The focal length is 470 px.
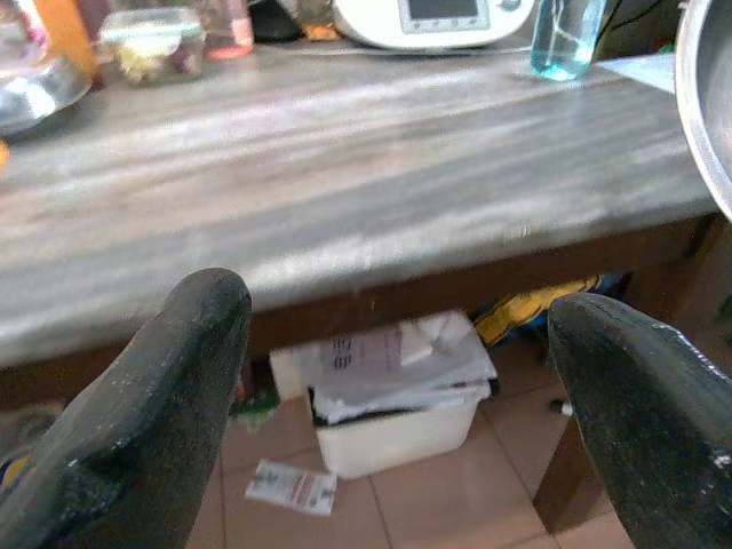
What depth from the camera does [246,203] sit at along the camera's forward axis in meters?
0.28

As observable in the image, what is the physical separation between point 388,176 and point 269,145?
0.335 ft

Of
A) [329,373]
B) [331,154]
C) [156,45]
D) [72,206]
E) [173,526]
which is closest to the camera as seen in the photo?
[173,526]

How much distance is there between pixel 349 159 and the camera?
1.077 ft

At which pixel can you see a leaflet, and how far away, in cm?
[291, 487], 84.8 cm

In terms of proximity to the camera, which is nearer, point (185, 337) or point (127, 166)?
point (185, 337)

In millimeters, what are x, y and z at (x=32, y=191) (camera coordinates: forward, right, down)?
(295, -216, -52)

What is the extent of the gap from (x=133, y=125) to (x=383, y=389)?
507 mm

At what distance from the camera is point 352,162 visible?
1.066ft

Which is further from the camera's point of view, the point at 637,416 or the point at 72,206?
the point at 72,206

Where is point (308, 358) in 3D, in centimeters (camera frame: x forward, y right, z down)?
(76.0, -10.2, 13.9)

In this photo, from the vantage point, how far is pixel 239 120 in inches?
15.44

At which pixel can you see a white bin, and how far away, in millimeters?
(396, 400), 732 millimeters

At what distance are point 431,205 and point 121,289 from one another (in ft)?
0.57

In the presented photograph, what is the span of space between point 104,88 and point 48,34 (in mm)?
68

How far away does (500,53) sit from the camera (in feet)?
1.89

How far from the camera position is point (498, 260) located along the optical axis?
0.903 feet

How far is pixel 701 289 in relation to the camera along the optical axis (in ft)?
1.34

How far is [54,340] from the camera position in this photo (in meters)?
0.21
